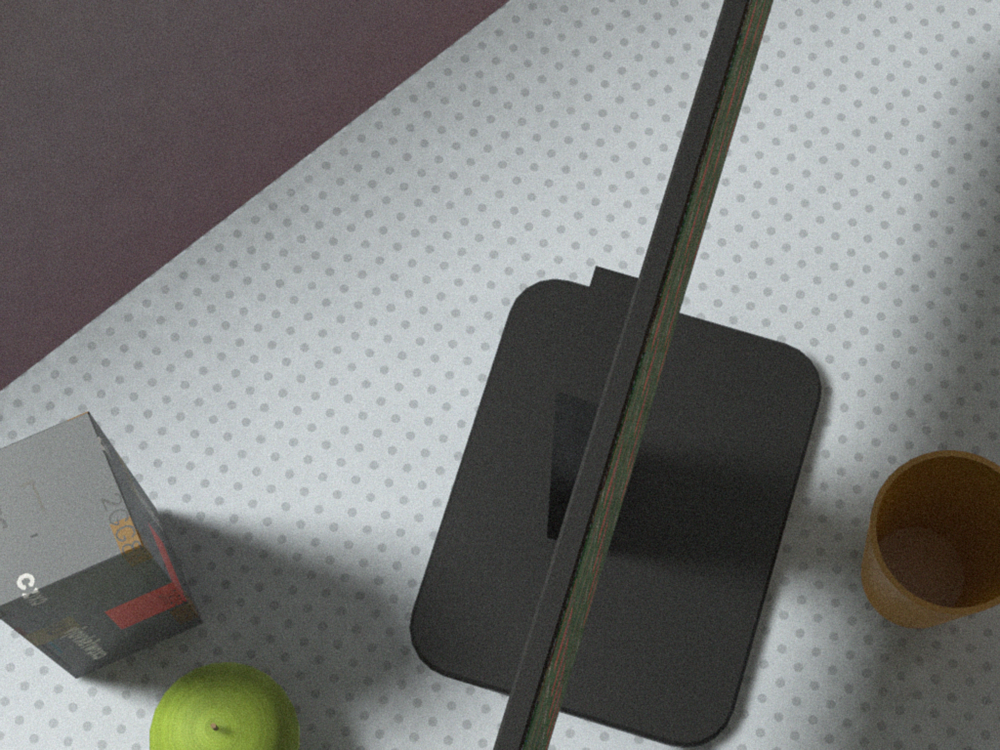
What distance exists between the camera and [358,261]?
117.7 cm

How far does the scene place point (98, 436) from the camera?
0.95 meters

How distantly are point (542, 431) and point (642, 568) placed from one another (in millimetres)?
89

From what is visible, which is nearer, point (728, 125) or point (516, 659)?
point (728, 125)

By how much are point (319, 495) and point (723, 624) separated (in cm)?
21.9

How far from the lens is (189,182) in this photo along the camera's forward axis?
1.72 metres

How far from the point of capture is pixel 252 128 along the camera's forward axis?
1725mm

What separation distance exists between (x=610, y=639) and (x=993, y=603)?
0.20 metres

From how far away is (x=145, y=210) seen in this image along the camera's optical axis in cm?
170.8

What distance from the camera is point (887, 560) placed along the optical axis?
1.12m

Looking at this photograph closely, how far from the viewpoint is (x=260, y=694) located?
105.3 centimetres

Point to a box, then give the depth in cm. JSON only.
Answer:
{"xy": [85, 552], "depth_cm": 93.9}

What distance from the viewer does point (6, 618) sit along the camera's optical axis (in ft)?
3.13

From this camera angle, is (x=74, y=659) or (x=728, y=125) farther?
(x=74, y=659)

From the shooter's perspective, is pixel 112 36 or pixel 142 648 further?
pixel 112 36

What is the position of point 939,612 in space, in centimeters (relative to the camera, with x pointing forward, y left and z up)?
(101.6, -20.4, -11.0)

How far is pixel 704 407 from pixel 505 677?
175 mm

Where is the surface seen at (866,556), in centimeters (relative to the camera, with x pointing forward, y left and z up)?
(106.6, -17.8, -8.8)
